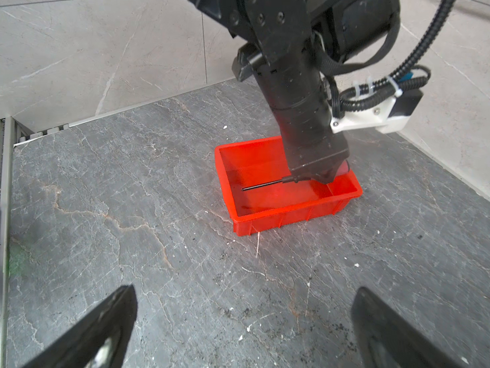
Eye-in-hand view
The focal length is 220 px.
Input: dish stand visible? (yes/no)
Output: No.
